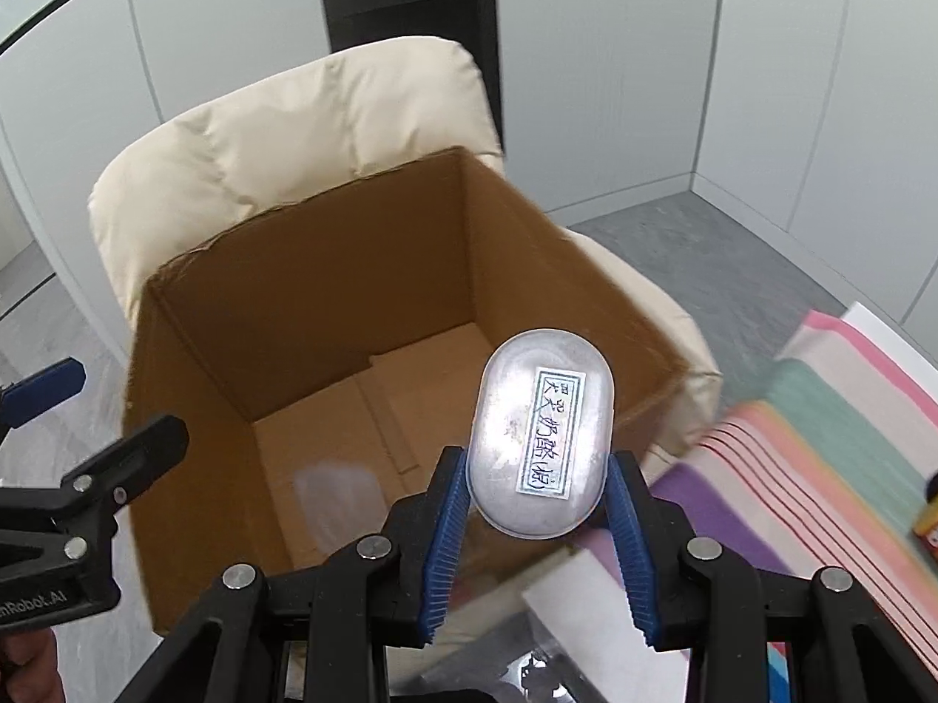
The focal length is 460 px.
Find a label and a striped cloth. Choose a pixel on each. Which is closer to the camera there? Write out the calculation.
Label: at (544, 474), depth ~ 11.5 cm
Striped cloth: at (811, 474), depth ~ 34.1 cm
Comparison: 11.5 < 34.1
Closer to the camera: label
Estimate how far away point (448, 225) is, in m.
0.41
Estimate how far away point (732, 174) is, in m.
1.34
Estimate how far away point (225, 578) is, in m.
0.06
